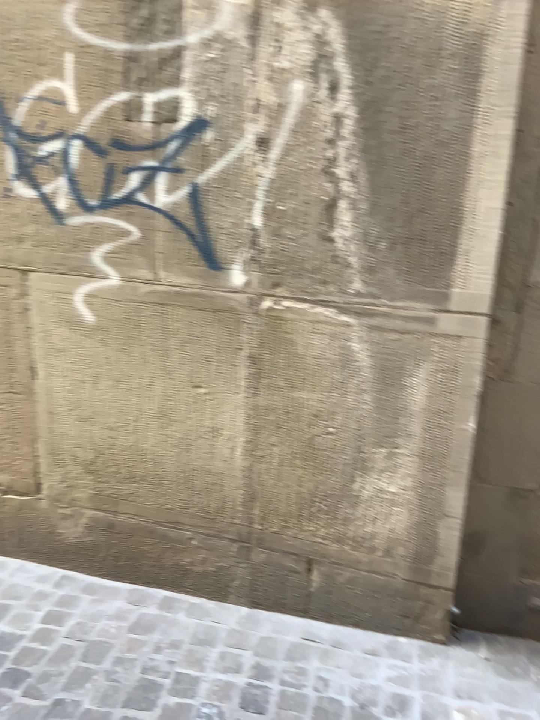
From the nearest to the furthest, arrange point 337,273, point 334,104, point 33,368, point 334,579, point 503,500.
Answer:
point 334,104
point 337,273
point 503,500
point 334,579
point 33,368

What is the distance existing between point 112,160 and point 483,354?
131 cm

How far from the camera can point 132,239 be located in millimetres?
1950

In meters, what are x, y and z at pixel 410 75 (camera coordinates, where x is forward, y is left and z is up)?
(1.59, -0.37, 0.75)

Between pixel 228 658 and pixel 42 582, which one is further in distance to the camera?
pixel 42 582

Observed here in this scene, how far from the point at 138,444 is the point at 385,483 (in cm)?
88

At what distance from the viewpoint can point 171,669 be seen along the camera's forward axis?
1.90 meters

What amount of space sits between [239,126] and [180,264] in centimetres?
46

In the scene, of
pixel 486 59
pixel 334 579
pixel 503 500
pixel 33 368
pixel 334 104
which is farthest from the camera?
pixel 33 368

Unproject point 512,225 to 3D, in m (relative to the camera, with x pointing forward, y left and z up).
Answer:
(1.71, -0.69, 0.38)

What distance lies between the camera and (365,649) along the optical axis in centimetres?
198

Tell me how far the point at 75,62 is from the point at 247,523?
5.26ft

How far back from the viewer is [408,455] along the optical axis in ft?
6.14

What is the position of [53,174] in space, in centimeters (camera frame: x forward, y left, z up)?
(197, 72, 60)

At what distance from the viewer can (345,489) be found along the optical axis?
196 centimetres

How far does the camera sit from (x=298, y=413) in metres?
1.94

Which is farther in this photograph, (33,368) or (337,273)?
(33,368)

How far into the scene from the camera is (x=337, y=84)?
1.65 metres

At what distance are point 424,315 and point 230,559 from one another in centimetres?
113

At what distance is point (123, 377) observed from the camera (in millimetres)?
2098

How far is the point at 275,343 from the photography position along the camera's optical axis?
1900 millimetres

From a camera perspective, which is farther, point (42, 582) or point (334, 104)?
point (42, 582)

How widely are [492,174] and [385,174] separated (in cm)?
28
